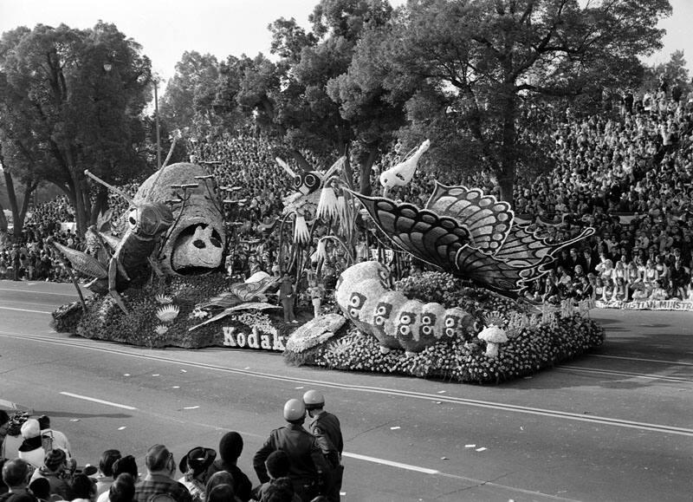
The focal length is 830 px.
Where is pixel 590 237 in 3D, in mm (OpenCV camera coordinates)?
(7470, -398, 25578)

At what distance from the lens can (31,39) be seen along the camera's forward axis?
40156 millimetres

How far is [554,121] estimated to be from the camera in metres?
25.5

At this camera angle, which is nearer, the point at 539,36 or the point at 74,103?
the point at 539,36

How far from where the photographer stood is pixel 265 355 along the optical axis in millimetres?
18234

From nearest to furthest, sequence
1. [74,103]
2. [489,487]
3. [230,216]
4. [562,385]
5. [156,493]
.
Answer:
[156,493] < [489,487] < [562,385] < [230,216] < [74,103]

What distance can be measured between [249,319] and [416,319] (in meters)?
5.21

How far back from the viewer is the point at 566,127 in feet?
108

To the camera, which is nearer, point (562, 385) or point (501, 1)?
point (562, 385)

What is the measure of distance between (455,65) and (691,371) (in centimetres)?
1308

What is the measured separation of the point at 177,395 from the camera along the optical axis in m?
14.8

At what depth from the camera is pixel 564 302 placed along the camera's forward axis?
17.1m

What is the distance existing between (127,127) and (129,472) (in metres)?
36.6

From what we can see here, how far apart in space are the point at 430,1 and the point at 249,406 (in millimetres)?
15690

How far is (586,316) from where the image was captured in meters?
18.1

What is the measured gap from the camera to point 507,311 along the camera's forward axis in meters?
15.9

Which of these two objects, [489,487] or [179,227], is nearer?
[489,487]

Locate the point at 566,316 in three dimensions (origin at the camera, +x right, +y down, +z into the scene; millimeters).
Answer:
(4448, 1311, 16844)

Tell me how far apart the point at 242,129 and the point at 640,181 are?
30.3 m

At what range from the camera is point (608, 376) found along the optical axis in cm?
1469

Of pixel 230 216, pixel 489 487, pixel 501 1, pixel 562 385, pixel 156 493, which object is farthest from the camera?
pixel 230 216

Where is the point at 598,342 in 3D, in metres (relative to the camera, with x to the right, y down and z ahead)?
(5.20, 1.90, 17.25)

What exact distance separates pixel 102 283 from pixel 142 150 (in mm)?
23825
